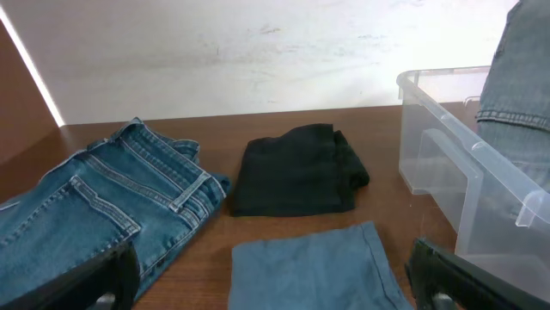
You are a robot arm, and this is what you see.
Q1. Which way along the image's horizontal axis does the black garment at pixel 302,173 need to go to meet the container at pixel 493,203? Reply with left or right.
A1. right

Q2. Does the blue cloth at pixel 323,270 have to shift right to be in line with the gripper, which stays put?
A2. nope

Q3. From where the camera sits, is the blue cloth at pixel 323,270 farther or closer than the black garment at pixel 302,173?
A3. closer

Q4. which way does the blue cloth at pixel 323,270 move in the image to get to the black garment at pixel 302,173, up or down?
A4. up

